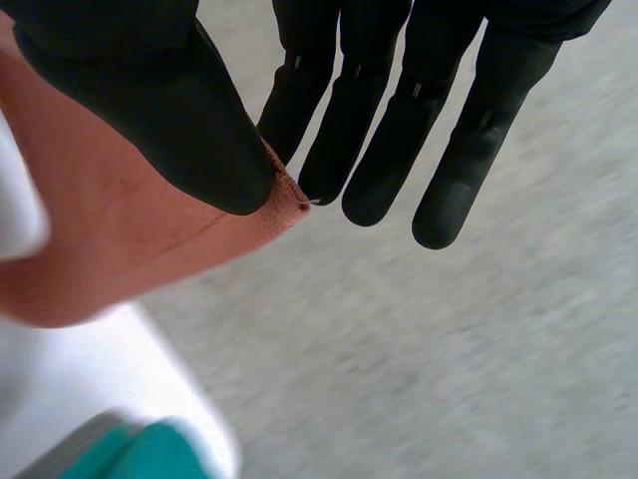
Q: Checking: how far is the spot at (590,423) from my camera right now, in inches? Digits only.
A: 24.0
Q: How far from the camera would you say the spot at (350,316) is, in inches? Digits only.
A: 22.9
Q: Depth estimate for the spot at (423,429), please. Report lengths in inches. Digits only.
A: 23.7
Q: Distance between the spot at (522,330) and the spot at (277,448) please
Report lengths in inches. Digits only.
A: 16.3
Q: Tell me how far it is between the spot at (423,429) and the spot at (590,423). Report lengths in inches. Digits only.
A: 10.5
